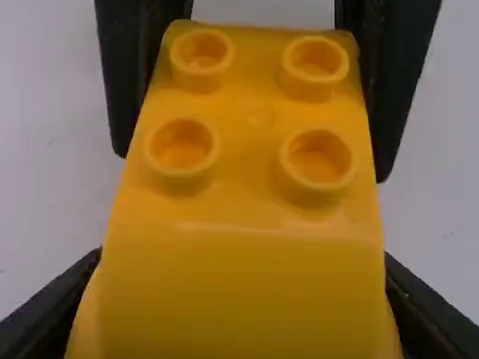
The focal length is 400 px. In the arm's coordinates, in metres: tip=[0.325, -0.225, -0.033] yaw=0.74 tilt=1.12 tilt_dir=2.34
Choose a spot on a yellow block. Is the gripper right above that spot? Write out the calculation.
Yellow block: at (253, 194)
Where the gripper would land: (233, 268)
Gap right in the picture ≈ 0.005 m
Gap up in the picture ≈ -0.006 m, after correcting for the viewing angle (in raw pixels, the point is above the landing spot)
Picture right, in the arm's axes = (cos(yaw), sin(yaw)) = (cos(0.74), sin(0.74)) = (0.738, 0.674)
Picture up, in the arm's axes = (-sin(yaw), cos(yaw)) = (-0.674, 0.738)
Move = gap right * picture right + gap up * picture up = 0.005 * (0.738, 0.674) + (-0.006) * (-0.674, 0.738) = (0.008, -0.001) m
Target = tip + move = (0.325, -0.225) + (0.008, -0.001) = (0.333, -0.226) m
Distance to move = sqrt(0.008^2 + (-0.001)^2) = 0.008 m
Lined up (within 0.02 m)? 0.008 < 0.02, so yes
